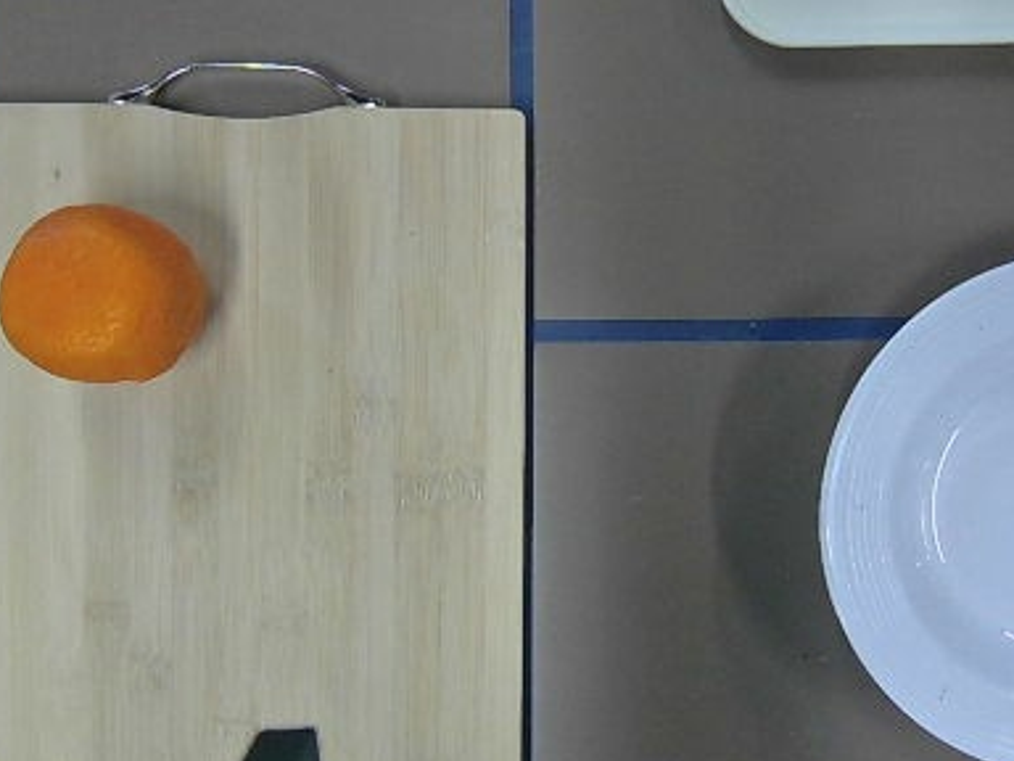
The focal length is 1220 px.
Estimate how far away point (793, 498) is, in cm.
54.5
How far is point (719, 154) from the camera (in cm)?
53.5
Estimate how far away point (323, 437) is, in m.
0.528
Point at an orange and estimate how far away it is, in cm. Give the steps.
Pixel: (104, 291)
Edge pixels: (12, 251), (194, 342)
Apparent span = sqrt((194 - 12)^2 + (342 - 251)^2) = 203 px
True span ≈ 7.4 cm
Depth = focal length * true span / apparent span = 1220 * 7.4 / 203 = 44.5 cm
